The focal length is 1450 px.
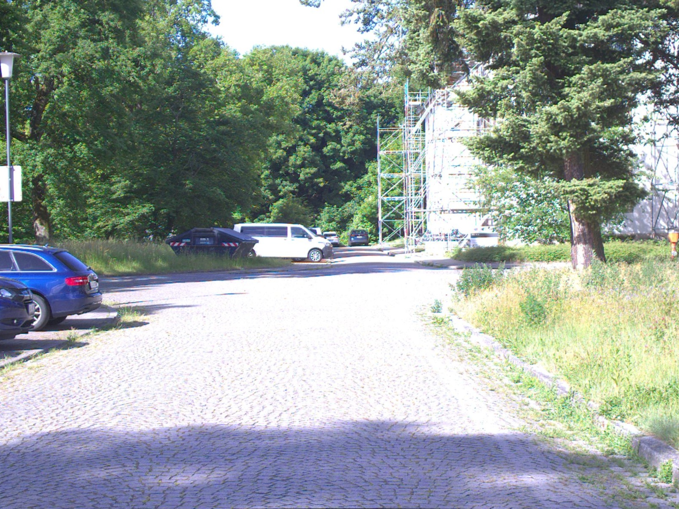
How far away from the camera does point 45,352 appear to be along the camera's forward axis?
64.1ft

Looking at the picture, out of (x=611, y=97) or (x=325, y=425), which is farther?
(x=611, y=97)

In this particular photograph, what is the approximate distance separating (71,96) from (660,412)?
6819 cm

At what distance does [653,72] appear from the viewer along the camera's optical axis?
3129 centimetres

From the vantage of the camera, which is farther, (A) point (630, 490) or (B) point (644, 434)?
(B) point (644, 434)

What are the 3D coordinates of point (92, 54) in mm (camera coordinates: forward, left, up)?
(72441, 12310, 9891)

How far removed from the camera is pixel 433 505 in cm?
807

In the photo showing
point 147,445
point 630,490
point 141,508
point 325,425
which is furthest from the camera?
point 325,425

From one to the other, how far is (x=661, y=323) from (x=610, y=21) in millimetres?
14632

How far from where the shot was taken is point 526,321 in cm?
2044

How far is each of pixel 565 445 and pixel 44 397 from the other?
206 inches

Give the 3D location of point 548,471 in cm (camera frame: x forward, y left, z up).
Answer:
(933, -134, -138)

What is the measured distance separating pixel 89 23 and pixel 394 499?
218 feet

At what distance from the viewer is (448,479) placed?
886 cm

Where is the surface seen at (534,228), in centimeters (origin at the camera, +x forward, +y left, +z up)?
(6295, -843, 110)

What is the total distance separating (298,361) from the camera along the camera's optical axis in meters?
16.9

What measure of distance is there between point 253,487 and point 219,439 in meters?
2.02

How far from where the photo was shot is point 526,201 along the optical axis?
7054 centimetres

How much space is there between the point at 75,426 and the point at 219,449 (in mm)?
1730

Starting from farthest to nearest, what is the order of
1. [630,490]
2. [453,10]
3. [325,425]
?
[453,10] > [325,425] > [630,490]

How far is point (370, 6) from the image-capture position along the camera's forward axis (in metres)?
35.6

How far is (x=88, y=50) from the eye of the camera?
72.8m
